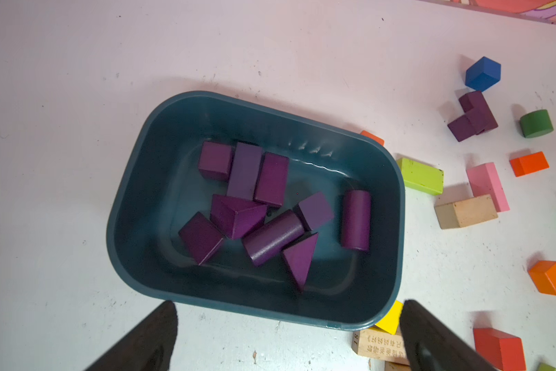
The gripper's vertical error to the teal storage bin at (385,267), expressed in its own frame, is 8cm down.
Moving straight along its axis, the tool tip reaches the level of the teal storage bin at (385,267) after 10cm.
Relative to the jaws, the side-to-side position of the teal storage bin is 9cm right.
